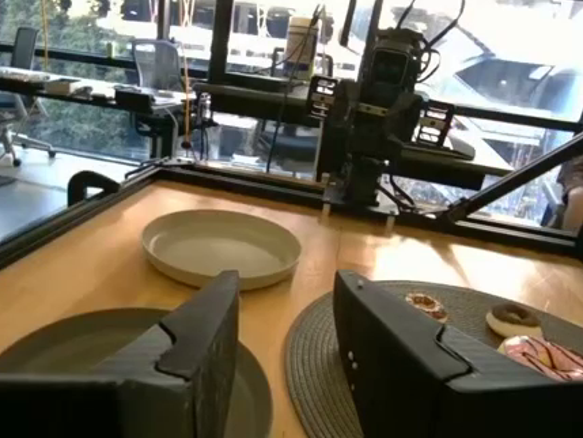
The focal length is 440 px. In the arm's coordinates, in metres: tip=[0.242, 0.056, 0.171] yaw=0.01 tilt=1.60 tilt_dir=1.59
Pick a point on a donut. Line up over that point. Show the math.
Donut: pixel (513, 323)
Where the gripper would land: below the image
Gap right in the image: about 0.272 m
Gap up in the image: about 0.283 m
Image right, in the arm's axes = (cos(yaw), sin(yaw)) = (cos(0.01), sin(0.01)) = (1.000, 0.010)
Image up, in the arm's axes = (-sin(yaw), cos(yaw)) = (-0.010, 1.000)
Move = gap right * image right + gap up * image up = 0.272 * (1.000, 0.010) + 0.283 * (-0.010, 1.000) = (0.269, 0.286) m
Target = tip + move = (0.242, 0.056) + (0.269, 0.286) = (0.511, 0.342) m
Distance to move = sqrt(0.269^2 + 0.286^2) = 0.393 m
Lined up to begin with (within 0.02 m)? 0.393 >= 0.02, so no
